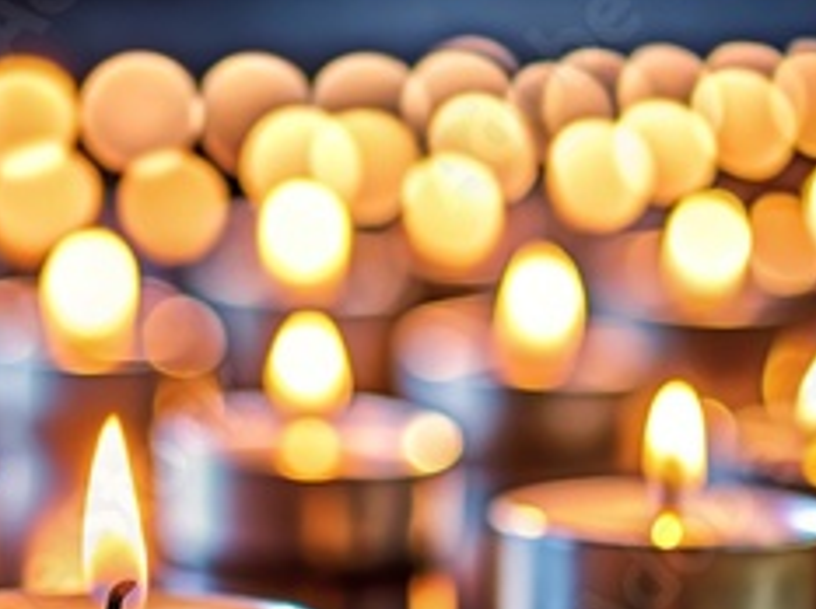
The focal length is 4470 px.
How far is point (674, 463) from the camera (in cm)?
49.0
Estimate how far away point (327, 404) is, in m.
0.584
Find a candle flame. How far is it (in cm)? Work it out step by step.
Location: (113, 523)
Endpoints: (110, 418), (127, 607)
Apparent size = sqrt((127 - 110)^2 + (607 - 418)^2) = 190 px
True size: about 1.8 cm
Depth = focal length * true size / apparent size = 4470 * 1.8 / 190 = 42.3 cm
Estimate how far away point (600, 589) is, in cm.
47.1
